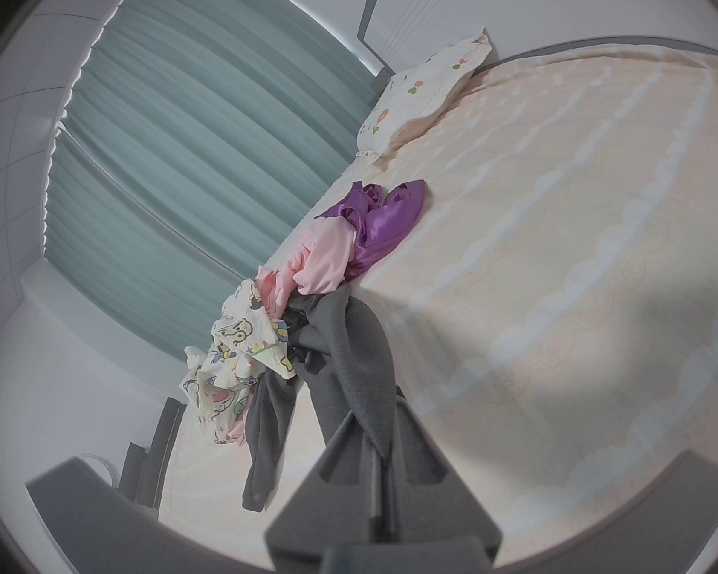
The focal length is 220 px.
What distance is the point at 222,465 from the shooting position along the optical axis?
0.936ft

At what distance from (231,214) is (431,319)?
1.68m

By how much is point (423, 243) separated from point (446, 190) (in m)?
0.08

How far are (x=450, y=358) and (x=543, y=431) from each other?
0.221 feet

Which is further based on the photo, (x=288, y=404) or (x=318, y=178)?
(x=318, y=178)

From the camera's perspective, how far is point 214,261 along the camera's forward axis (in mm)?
1597

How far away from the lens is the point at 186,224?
1394 millimetres

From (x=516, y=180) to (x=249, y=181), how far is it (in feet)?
5.19

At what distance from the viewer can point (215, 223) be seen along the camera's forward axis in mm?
1439

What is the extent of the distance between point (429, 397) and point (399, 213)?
18.5 centimetres

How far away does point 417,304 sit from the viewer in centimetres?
17.5

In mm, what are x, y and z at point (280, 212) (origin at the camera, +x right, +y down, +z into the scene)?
(-554, -523, 1471)

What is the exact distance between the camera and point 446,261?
6.93 inches

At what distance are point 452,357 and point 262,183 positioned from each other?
1.59 m

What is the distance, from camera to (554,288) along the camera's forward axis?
97 mm

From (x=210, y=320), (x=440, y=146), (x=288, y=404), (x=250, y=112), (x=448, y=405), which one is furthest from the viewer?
(x=210, y=320)

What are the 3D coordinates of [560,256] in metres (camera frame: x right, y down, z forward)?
(0.121, -0.018, 0.101)

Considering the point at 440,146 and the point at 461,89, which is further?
the point at 461,89

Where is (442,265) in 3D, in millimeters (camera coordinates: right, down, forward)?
(70, -18, 177)

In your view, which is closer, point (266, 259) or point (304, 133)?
point (304, 133)

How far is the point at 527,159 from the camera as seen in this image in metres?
0.16

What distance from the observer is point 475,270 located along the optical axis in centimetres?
14.8

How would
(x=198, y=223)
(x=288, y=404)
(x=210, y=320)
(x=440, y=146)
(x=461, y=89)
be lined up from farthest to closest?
(x=210, y=320) → (x=198, y=223) → (x=461, y=89) → (x=440, y=146) → (x=288, y=404)
